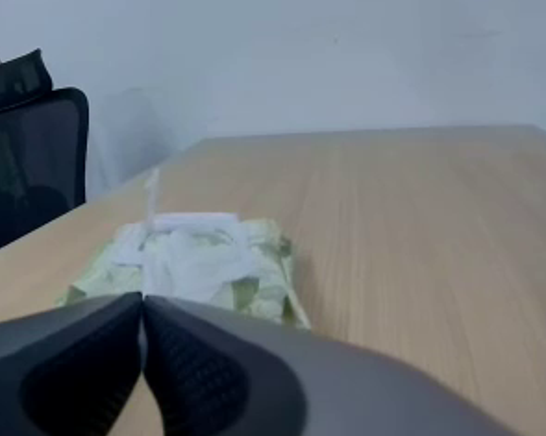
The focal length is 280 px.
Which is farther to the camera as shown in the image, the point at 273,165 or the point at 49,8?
the point at 49,8

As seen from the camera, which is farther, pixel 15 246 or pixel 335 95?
pixel 335 95

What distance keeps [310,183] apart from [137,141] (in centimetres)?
81.0

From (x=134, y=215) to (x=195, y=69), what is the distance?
64.1cm

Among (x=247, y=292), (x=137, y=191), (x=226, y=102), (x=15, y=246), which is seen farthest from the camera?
(x=226, y=102)

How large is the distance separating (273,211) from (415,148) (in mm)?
382

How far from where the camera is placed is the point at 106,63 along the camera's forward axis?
2.773ft

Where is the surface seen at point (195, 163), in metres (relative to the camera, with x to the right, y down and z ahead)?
(-0.174, -0.125, 0.624)

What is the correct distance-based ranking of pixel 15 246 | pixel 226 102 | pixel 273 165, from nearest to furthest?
pixel 15 246, pixel 273 165, pixel 226 102

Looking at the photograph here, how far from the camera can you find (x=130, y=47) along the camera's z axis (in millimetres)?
800

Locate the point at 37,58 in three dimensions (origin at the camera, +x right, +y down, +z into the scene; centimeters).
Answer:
(-61.4, -43.7, 49.2)

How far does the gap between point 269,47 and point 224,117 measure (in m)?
0.263

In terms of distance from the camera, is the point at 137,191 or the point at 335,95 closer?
the point at 137,191

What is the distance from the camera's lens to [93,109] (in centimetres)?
95.5

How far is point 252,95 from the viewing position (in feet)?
2.687

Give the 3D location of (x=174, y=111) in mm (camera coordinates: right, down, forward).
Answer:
(-327, -373, 893)

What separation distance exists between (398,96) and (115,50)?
974mm

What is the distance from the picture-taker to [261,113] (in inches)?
33.18

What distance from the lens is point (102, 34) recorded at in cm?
78.6

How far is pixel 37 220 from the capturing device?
1.999 feet

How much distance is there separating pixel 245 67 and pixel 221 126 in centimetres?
20.9

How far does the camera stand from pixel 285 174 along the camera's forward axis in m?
0.515

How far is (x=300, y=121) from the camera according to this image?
0.830m
